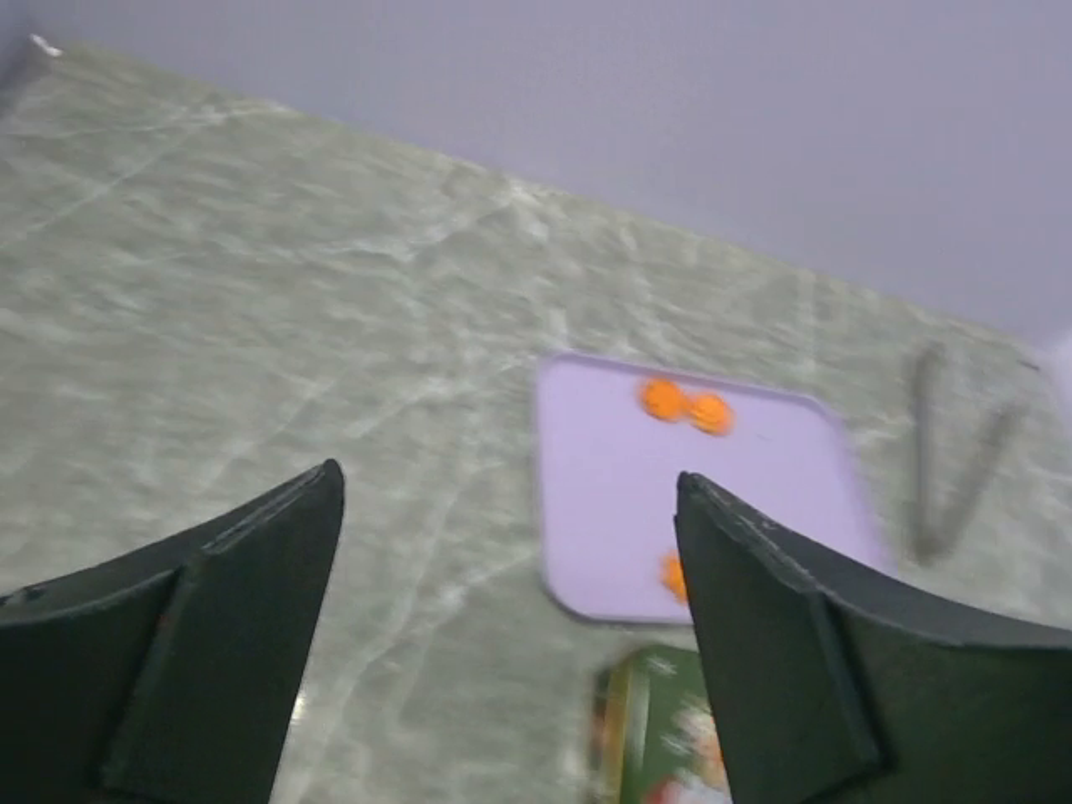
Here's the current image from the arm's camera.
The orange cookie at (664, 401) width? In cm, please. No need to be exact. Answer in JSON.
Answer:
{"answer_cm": 4}
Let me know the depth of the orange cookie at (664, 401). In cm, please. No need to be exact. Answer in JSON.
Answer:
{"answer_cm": 56}
